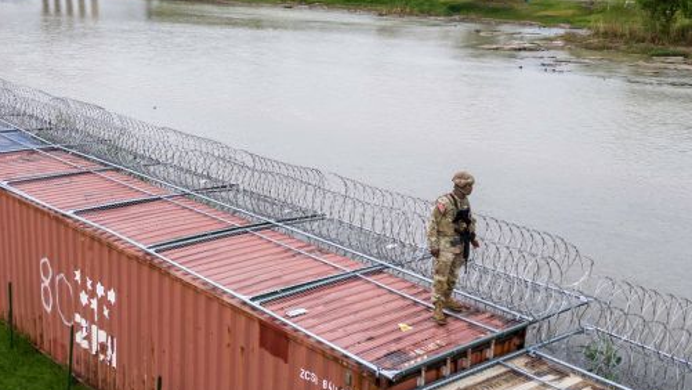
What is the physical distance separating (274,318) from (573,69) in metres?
47.3

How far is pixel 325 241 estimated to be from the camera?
12.3 metres

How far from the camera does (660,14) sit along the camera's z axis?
62367mm

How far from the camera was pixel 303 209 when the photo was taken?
45.3ft

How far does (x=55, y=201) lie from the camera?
1314 centimetres

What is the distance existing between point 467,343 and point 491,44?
5766 centimetres

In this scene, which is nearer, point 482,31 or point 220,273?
point 220,273

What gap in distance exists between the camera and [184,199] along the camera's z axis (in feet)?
46.1

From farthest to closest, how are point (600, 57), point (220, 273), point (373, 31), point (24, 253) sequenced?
point (373, 31), point (600, 57), point (24, 253), point (220, 273)

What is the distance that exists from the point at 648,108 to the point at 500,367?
34993 millimetres

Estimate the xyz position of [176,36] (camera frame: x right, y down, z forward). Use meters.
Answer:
(-13.37, -12.44, 64.50)

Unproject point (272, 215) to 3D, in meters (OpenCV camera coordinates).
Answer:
(-1.21, 0.33, 13.56)

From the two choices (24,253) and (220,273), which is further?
(24,253)

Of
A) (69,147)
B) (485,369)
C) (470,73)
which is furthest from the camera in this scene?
(470,73)

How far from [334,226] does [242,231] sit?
1702 mm

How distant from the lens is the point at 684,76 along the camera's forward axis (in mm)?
52448

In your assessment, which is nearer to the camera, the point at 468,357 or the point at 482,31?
the point at 468,357

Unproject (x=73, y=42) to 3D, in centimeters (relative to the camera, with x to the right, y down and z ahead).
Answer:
(-1999, -1121, 5987)

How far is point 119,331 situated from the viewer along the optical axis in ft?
37.5

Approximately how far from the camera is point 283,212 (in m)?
13.7

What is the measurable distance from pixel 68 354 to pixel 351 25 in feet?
224

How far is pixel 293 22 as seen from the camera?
79.1 metres

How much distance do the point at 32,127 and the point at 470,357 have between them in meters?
13.6
